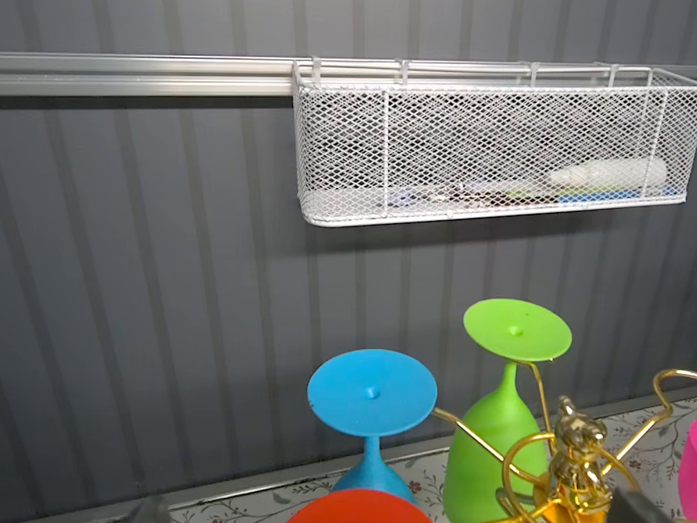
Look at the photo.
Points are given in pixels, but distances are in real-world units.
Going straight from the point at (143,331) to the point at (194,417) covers 5.0 inches.
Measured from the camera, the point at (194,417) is 23.4 inches away.
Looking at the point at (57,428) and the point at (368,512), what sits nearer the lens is the point at (368,512).
